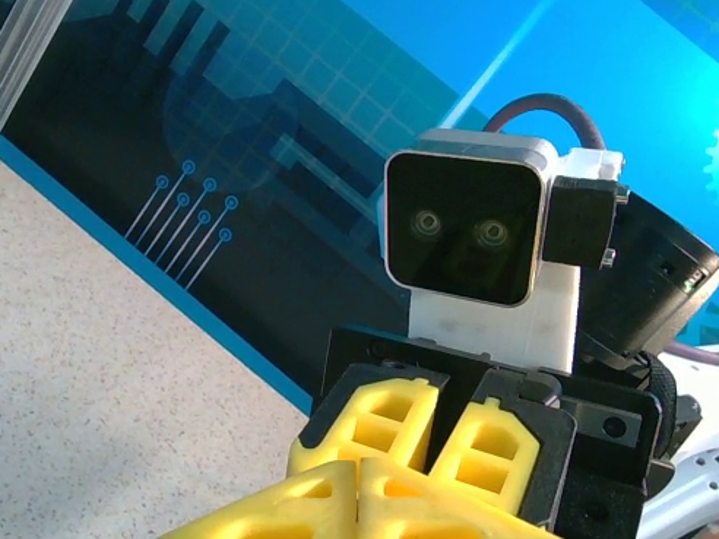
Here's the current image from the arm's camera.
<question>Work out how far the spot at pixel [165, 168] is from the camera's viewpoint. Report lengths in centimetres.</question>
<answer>~75.0 centimetres.</answer>
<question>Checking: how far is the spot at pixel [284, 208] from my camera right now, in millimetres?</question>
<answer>~729 millimetres.</answer>
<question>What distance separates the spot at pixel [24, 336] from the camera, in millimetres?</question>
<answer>~486 millimetres.</answer>
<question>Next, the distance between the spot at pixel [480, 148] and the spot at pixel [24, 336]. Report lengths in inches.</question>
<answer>~18.8 inches.</answer>
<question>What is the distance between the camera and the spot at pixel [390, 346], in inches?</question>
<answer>~6.8 inches.</answer>
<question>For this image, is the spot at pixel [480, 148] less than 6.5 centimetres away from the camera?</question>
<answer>No.</answer>
